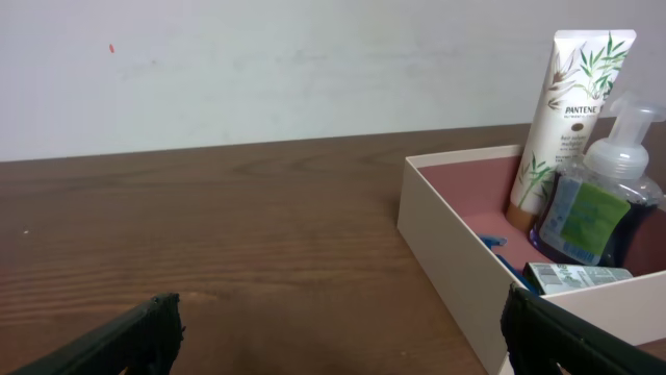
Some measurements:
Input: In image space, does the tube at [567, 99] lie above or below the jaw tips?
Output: Above.
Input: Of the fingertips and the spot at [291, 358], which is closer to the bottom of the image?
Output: The spot at [291, 358].
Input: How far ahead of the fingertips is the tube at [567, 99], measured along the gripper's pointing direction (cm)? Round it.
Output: 25 cm.
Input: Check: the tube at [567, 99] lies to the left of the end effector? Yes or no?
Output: No.
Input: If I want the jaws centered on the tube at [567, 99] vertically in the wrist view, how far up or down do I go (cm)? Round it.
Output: Up 1 cm.
